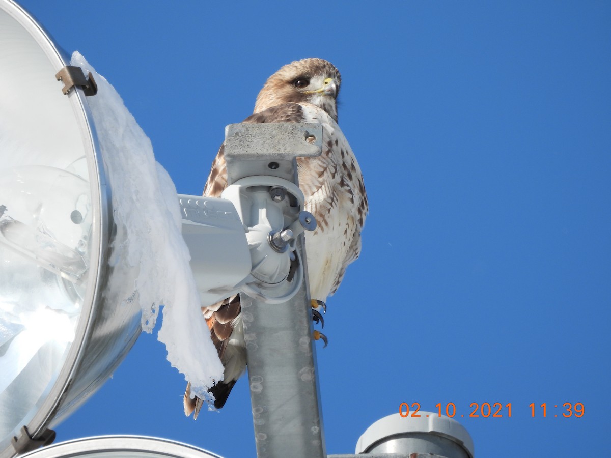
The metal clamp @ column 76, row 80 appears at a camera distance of 1.63 m.
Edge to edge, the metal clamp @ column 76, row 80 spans 0.04 m.
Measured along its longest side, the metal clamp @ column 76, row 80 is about 0.06 m.
